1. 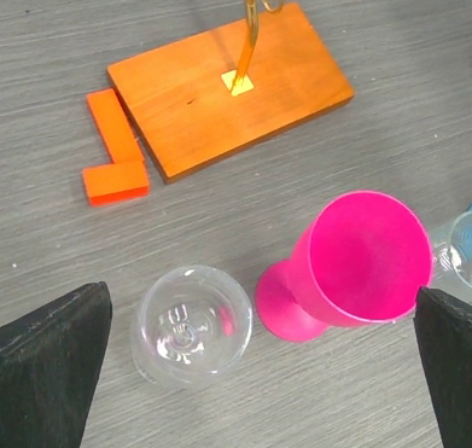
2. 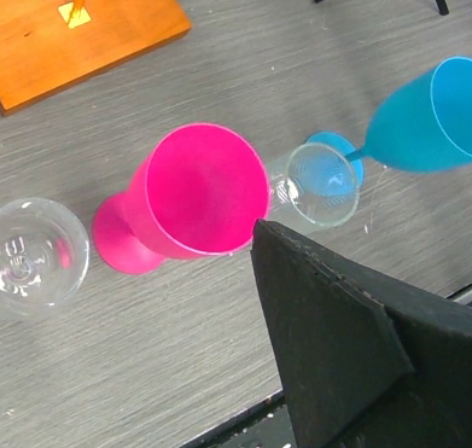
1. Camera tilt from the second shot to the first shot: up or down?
Up
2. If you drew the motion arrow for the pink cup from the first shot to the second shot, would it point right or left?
Left
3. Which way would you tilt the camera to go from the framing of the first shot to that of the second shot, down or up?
Down
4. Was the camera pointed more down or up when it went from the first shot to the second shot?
Down
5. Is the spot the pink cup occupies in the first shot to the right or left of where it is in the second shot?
Right
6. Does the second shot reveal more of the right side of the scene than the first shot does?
Yes
